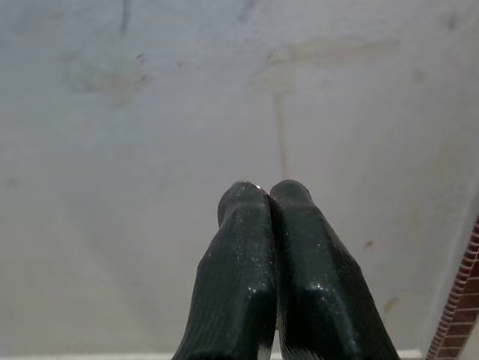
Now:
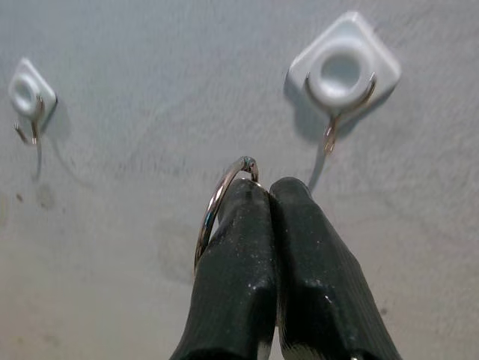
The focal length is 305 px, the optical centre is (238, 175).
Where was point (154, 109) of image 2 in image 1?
out of view
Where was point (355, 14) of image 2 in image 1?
out of view
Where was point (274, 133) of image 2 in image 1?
out of view
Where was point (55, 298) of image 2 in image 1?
[44, 130]
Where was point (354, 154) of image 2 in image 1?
out of view
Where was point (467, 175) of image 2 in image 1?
out of view
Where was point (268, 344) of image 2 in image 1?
on the gripper
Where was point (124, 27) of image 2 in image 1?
out of view
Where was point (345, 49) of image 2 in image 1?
out of view
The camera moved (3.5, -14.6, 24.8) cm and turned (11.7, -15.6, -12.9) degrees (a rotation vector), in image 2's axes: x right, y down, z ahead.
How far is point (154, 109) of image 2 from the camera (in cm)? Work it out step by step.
Same point in image 1: out of view, so can't triangulate
Depth ≈ 19.8 cm
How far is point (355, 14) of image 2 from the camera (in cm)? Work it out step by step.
Same point in image 1: out of view, so can't triangulate
Depth ≈ 13.3 cm
